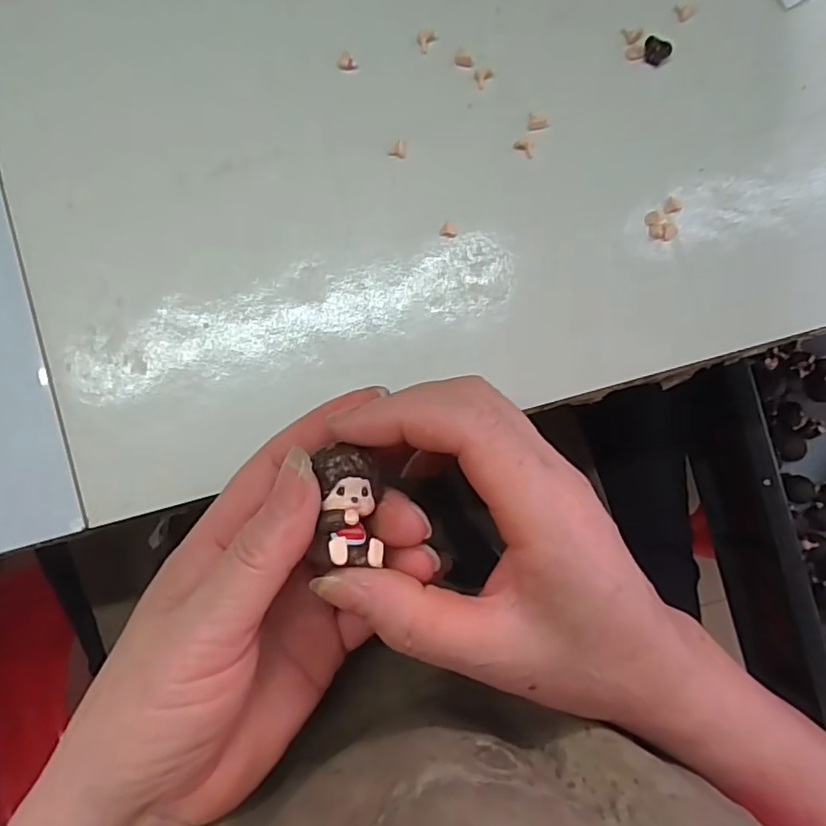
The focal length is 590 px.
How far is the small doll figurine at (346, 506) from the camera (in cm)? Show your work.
Edge pixels: (338, 442), (344, 567)
True span ≈ 3.9 cm
Span in the image = √((344 - 338)² + (567 - 442)²) = 125 px
Distance from the camera = focal length · true span / span in the image = 590 · 3.9 / 125 = 18.4 cm
